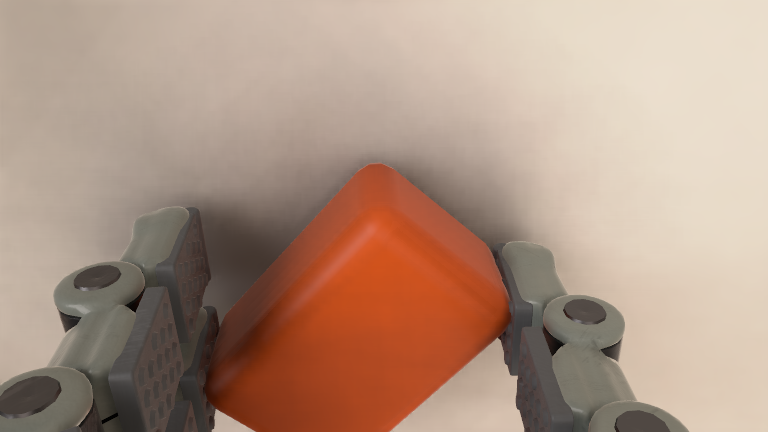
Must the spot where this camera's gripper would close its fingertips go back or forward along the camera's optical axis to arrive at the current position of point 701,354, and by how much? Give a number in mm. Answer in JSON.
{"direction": "forward", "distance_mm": 32}

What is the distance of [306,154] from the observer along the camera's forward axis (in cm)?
14.5

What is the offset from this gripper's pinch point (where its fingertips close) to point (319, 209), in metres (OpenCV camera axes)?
(-0.008, -0.021, 0.007)

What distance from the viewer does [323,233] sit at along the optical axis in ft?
0.425

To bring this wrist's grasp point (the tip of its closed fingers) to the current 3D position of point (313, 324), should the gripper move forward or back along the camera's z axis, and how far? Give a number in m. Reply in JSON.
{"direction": "back", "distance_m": 0.021}

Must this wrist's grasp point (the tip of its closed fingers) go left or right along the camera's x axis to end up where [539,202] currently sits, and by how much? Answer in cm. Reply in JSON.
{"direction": "right", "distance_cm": 4.4}

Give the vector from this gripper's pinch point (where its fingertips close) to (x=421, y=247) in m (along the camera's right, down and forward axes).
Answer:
(0.014, -0.013, -0.026)

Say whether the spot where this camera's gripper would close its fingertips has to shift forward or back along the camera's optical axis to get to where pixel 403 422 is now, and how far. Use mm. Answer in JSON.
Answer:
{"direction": "forward", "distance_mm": 38}

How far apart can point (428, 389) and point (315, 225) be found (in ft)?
0.138

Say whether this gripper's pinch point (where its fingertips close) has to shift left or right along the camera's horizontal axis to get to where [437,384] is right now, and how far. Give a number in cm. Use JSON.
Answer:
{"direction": "right", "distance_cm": 1.8}

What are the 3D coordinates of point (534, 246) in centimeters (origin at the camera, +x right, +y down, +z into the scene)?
(3.4, 0.7, 14.4)

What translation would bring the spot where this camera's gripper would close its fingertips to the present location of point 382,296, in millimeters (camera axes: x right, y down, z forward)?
(7, -4, -23)

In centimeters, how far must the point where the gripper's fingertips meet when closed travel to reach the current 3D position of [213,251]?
3.7

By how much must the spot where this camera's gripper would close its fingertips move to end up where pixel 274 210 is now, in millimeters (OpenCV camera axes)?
(-19, -20, 6)

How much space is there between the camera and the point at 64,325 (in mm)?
110

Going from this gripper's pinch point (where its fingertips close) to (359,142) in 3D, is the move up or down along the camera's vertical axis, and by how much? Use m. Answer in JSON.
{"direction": "up", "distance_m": 0.036}

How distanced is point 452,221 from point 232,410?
0.201 feet

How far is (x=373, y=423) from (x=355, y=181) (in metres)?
0.051

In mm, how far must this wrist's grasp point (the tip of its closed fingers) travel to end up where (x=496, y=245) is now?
35

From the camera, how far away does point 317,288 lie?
0.396 ft
